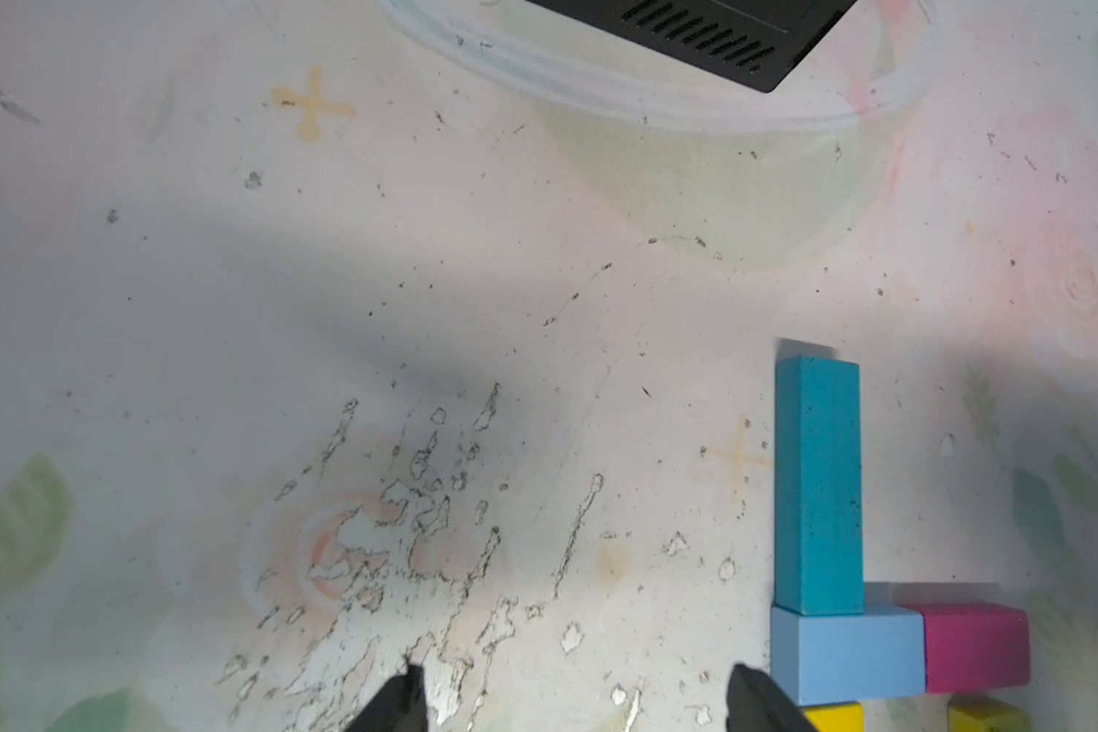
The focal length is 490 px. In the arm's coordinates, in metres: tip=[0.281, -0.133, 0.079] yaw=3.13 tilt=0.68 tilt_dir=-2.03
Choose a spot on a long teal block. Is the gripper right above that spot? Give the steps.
Long teal block: at (819, 556)
Going straight down, the gripper lands at: (509, 584)
Error right in the image ≈ 0.109 m
Error up in the image ≈ 0.004 m
Image right, in the arm's axes = (cos(yaw), sin(yaw)) = (cos(3.13), sin(3.13)) = (-1.000, 0.012)
Image up, in the arm's axes = (-sin(yaw), cos(yaw)) = (-0.012, -1.000)
Move = error right × image right + error up × image up = 0.109 × (-1.000, 0.012) + 0.004 × (-0.012, -1.000) = (-0.109, -0.003) m
New position = tip + move = (0.281, -0.133) + (-0.109, -0.003) = (0.172, -0.136) m
Distance to move = √((-0.109)² + (-0.003)²) = 0.109 m
Lined up (within 0.02 m)? 0.109 ≥ 0.02, so no
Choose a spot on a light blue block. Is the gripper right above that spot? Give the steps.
Light blue block: at (838, 657)
Going straight down, the gripper lands at: (509, 584)
Error right in the image ≈ 0.114 m
Error up in the image ≈ -0.028 m
Image right, in the arm's axes = (cos(yaw), sin(yaw)) = (cos(3.13), sin(3.13)) = (-1.000, 0.012)
Image up, in the arm's axes = (-sin(yaw), cos(yaw)) = (-0.012, -1.000)
Move = error right × image right + error up × image up = 0.114 × (-1.000, 0.012) + (-0.028) × (-0.012, -1.000) = (-0.114, 0.029) m
New position = tip + move = (0.281, -0.133) + (-0.114, 0.029) = (0.167, -0.104) m
Distance to move = √((-0.114)² + 0.029²) = 0.118 m
Lined up (within 0.02 m)? 0.118 ≥ 0.02, so no
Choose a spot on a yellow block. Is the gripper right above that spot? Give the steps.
Yellow block: at (990, 727)
Going straight down, the gripper lands at: (509, 584)
Error right in the image ≈ 0.188 m
Error up in the image ≈ -0.061 m
Image right, in the arm's axes = (cos(yaw), sin(yaw)) = (cos(3.13), sin(3.13)) = (-1.000, 0.012)
Image up, in the arm's axes = (-sin(yaw), cos(yaw)) = (-0.012, -1.000)
Move = error right × image right + error up × image up = 0.188 × (-1.000, 0.012) + (-0.061) × (-0.012, -1.000) = (-0.187, 0.063) m
New position = tip + move = (0.281, -0.133) + (-0.187, 0.063) = (0.094, -0.070) m
Distance to move = √((-0.187)² + 0.063²) = 0.197 m
Lined up (within 0.02 m)? 0.197 ≥ 0.02, so no
